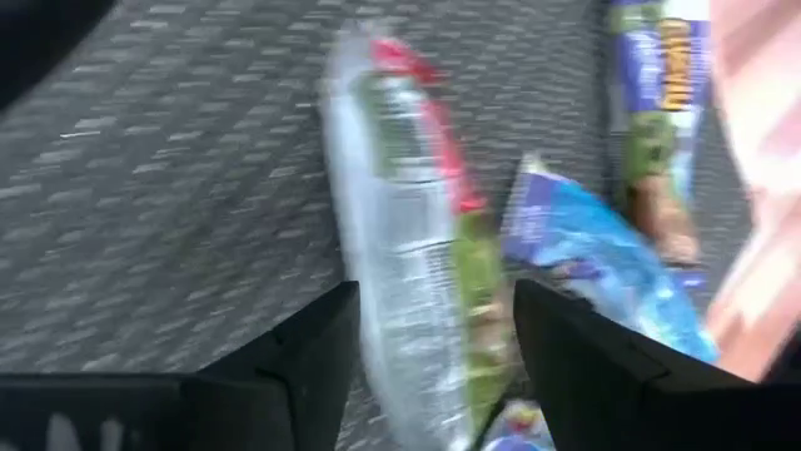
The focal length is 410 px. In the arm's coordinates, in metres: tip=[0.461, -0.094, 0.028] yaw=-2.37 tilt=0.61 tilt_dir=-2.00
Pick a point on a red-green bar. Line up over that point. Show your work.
Red-green bar: at (407, 238)
Spot straight below the gripper: (440, 300)
Offset right in the picture ≈ -0.009 m
Offset up in the picture ≈ 0.018 m
Picture right, in the arm's axes = (cos(yaw), sin(yaw)) = (cos(-2.37), sin(-2.37)) = (-0.717, -0.697)
Picture up, in the arm's axes = (-sin(yaw), cos(yaw)) = (0.697, -0.717)
Move = offset right × picture right + offset up × picture up = -0.009 × (-0.717, -0.697) + 0.018 × (0.697, -0.717) = (0.019, -0.007) m
New position = tip + move = (0.461, -0.094) + (0.019, -0.007) = (0.480, -0.101) m
Distance to move = √(0.019² + (-0.007)²) = 0.02025 m
Already lined up (within 0.02 m)? 0.02025 ≥ 0.02, so no
